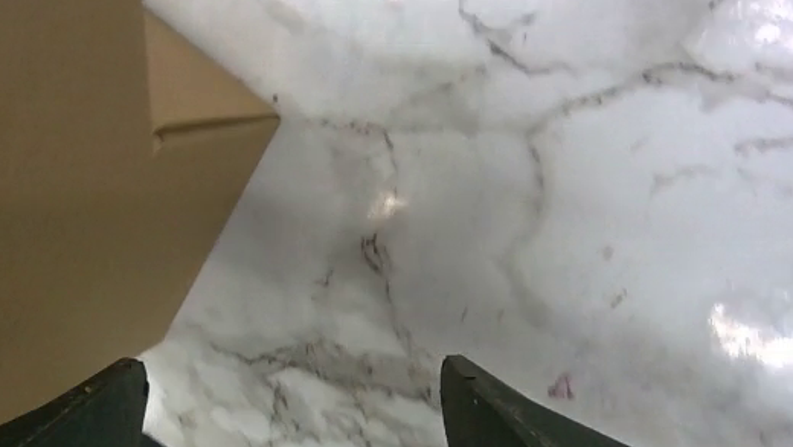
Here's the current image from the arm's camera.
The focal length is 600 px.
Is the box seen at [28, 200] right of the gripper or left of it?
Left.
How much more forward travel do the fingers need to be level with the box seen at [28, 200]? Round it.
Approx. 1 cm.
